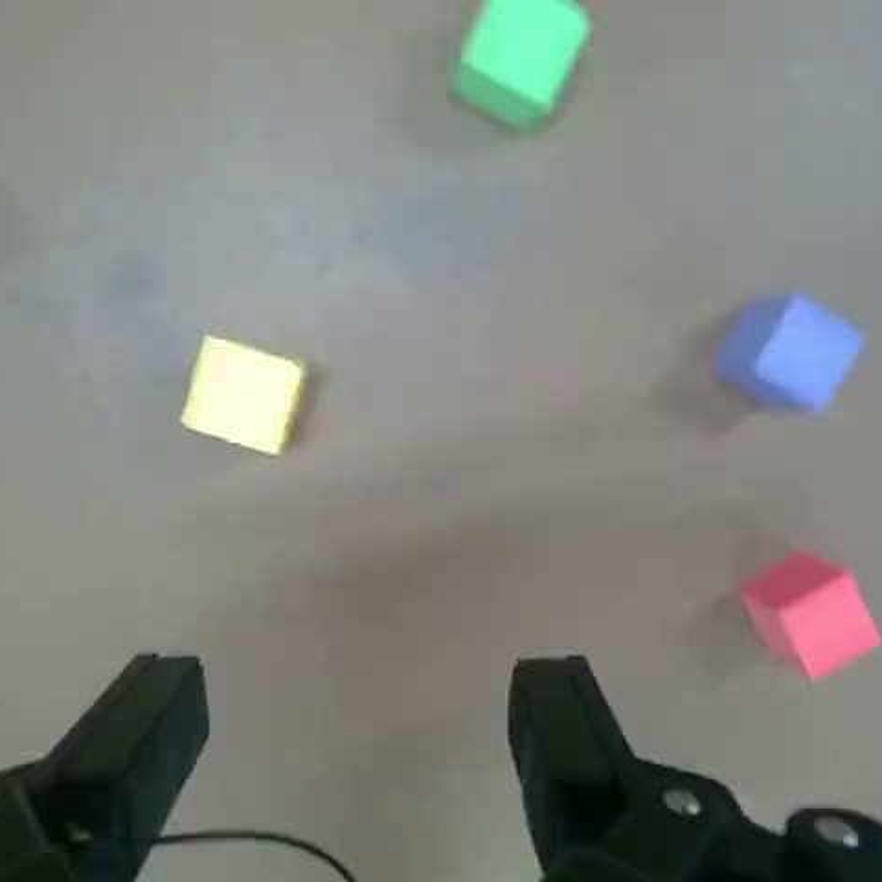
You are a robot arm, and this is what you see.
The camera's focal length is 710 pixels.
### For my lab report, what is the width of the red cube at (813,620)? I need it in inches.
Around 3.2 in.

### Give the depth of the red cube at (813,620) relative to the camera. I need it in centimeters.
Around 50.8 cm.

